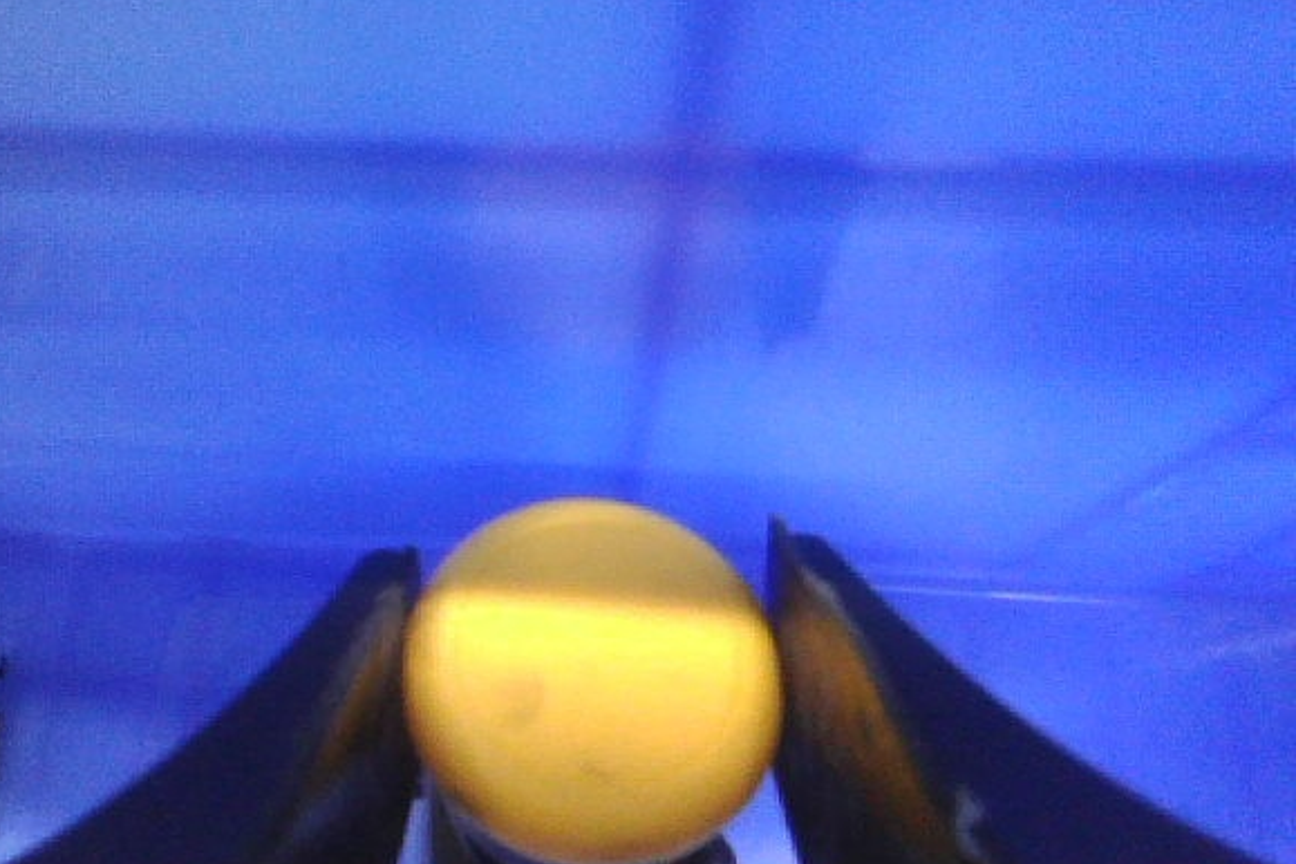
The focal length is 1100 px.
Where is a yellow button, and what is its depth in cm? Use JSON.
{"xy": [596, 708], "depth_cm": 9.1}
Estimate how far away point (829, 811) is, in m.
0.091
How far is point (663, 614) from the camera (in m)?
0.097
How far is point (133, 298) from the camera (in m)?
0.111
